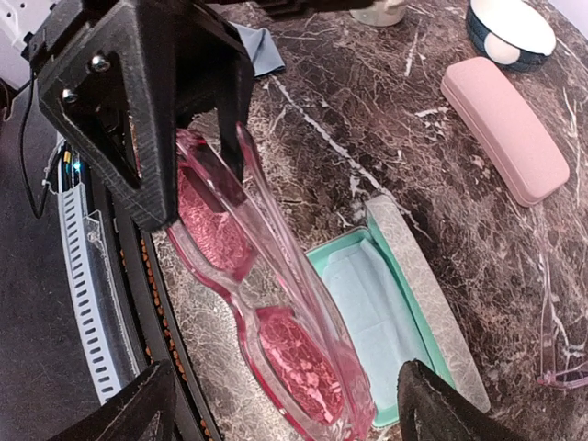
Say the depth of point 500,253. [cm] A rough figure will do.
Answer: About 24 cm
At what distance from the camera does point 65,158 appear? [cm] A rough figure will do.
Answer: About 36 cm
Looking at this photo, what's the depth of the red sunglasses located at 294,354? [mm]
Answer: About 105 mm
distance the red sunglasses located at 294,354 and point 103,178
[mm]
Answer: About 96 mm
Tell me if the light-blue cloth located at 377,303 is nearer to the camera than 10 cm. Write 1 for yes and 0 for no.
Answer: 0
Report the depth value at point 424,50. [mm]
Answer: About 316 mm
